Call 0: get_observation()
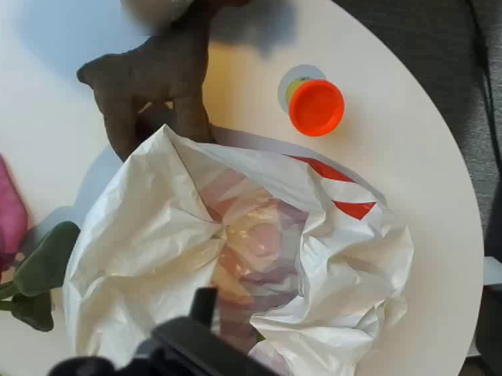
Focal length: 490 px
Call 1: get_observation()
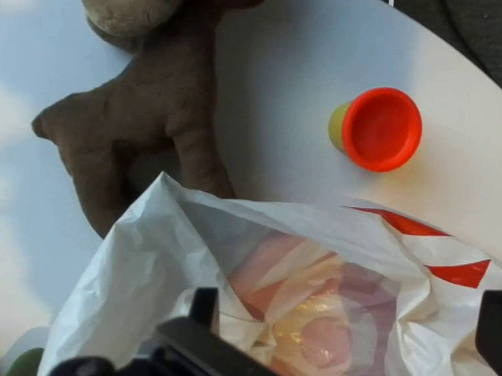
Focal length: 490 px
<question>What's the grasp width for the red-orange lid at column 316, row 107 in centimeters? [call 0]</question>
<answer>Around 5.1 centimeters across.</answer>
